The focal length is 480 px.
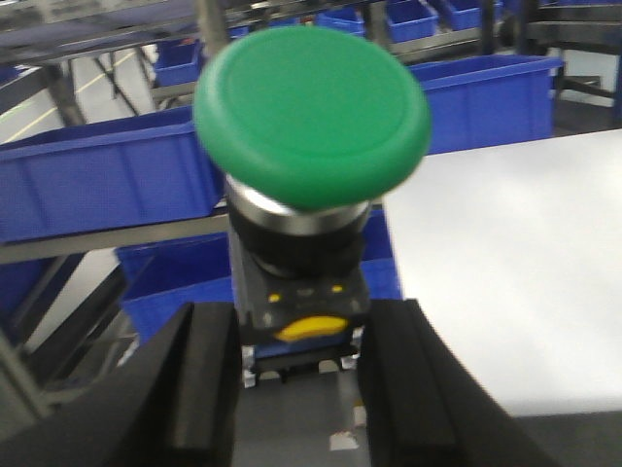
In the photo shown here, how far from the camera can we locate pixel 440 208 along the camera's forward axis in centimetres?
69.6

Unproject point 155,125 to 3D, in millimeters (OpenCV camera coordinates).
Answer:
(-354, -215, 1187)

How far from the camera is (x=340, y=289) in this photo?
0.346ft

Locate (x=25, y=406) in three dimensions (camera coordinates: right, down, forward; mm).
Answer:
(-682, 484, 1211)

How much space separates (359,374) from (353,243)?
0.03 m

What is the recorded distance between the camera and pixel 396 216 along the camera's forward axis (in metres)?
0.70

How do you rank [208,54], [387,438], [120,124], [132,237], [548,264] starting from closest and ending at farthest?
[387,438]
[548,264]
[208,54]
[132,237]
[120,124]

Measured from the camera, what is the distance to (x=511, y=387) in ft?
1.31

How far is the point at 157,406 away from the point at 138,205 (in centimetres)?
85.5

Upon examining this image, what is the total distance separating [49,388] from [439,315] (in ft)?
3.54

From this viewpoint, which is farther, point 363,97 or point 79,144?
point 79,144

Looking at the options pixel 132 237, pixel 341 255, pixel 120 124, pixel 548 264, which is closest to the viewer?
pixel 341 255

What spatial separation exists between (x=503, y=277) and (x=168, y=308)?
2.973 ft

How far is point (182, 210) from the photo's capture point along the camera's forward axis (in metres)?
0.89

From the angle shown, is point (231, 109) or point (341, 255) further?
point (341, 255)

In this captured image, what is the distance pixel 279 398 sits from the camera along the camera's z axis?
1.43 meters

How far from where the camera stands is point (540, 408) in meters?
0.38

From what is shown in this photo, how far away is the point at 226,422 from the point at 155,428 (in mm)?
18

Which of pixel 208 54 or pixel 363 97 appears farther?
pixel 208 54

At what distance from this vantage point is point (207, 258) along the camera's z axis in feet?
5.10

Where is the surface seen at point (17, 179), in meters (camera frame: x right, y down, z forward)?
(-0.509, -0.060, 0.875)

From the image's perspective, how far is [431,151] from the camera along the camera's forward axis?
869 mm
